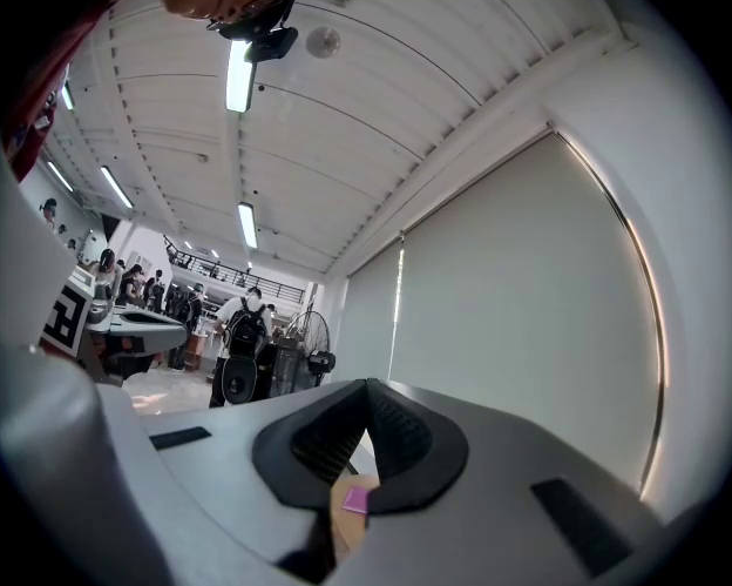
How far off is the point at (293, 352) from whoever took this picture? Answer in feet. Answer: 7.6
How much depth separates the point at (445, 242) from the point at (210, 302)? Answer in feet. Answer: 8.0
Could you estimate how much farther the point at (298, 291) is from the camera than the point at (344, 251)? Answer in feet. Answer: 4.0
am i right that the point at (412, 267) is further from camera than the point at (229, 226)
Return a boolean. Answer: False
